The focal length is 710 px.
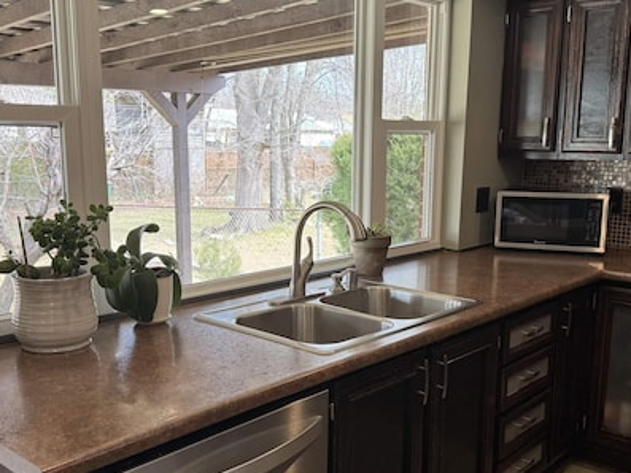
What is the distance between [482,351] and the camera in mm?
2373

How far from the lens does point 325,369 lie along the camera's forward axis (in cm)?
173

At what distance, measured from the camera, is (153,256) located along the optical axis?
82.9 inches

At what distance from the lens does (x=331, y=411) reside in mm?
1803

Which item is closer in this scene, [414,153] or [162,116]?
[162,116]

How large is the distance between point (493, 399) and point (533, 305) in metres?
0.40

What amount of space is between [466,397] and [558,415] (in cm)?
81

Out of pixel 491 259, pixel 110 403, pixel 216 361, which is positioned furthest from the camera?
pixel 491 259

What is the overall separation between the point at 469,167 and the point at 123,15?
1908mm

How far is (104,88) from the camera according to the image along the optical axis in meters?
2.18

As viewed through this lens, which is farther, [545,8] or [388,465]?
[545,8]

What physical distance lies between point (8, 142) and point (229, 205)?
849mm

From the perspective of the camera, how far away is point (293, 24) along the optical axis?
278cm

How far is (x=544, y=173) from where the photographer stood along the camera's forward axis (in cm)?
381

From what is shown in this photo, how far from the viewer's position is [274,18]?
2.70 metres

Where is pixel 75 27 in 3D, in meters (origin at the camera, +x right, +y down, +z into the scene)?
(-0.69, -0.60, 2.05)

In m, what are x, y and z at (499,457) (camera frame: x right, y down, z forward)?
(0.68, 0.81, 2.56)

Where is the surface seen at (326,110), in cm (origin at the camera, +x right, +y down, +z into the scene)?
(5, -52, 292)

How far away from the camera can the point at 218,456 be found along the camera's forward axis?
1.51 meters

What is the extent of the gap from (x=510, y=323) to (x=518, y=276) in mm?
434

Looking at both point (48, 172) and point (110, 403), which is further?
point (48, 172)

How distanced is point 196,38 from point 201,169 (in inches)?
17.3

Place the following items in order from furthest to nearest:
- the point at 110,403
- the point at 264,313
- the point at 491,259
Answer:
1. the point at 491,259
2. the point at 264,313
3. the point at 110,403
